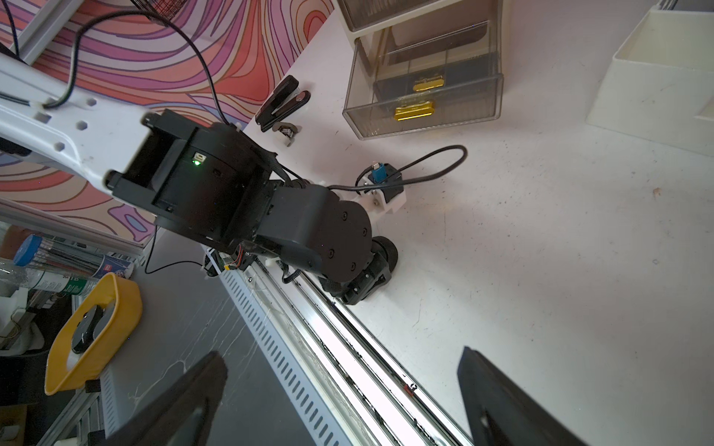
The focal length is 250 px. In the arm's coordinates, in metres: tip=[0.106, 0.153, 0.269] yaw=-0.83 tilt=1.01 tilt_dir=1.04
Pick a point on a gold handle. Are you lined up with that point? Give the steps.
Gold handle: pixel (422, 109)
Going straight down, the gripper lands at: (435, 363)
Error right in the picture ≈ 0.039 m, ignoring height (the point only appears left of the landing spot because of the viewpoint)
Error up in the picture ≈ 0.268 m
Picture right, in the arm's axes = (cos(yaw), sin(yaw)) = (cos(-0.83), sin(-0.83)) = (0.675, -0.738)
Picture up, in the arm's axes = (-sin(yaw), cos(yaw)) = (0.738, 0.675)
Move = error right × picture right + error up × picture up = 0.039 × (0.675, -0.738) + 0.268 × (0.738, 0.675) = (0.224, 0.152) m
Goal = tip + move = (0.106, 0.153) + (0.224, 0.152) = (0.330, 0.305) m
Distance to move = √(0.224² + 0.152²) = 0.271 m
Lined up (within 0.02 m)? 0.271 ≥ 0.02, so no
